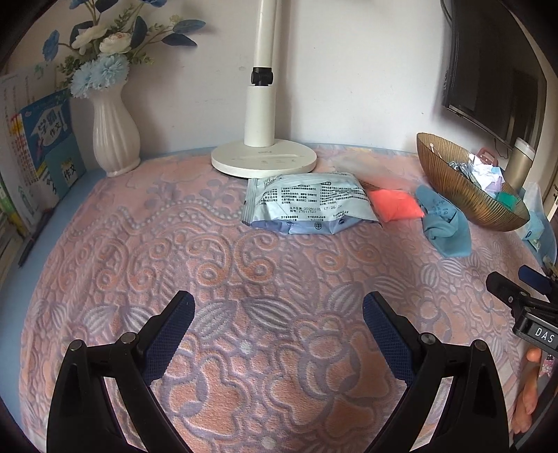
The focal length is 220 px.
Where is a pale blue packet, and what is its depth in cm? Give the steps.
Position in the image: (307, 202)
Opposite edges: (310, 172), (310, 234)
Apparent span = 234 − 172 = 62 px
True span ≈ 5.7 cm
Depth = focal length × true span ÷ apparent span = 220 × 5.7 ÷ 62 = 20.2 cm
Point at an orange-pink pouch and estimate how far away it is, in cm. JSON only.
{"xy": [394, 206], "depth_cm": 21.8}
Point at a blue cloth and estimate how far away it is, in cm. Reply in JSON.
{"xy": [443, 223], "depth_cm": 19.9}
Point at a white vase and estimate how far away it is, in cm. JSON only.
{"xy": [113, 139], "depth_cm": 25.0}
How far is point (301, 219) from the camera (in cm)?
19.2
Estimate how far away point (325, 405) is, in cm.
9.5
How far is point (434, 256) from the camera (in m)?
0.185
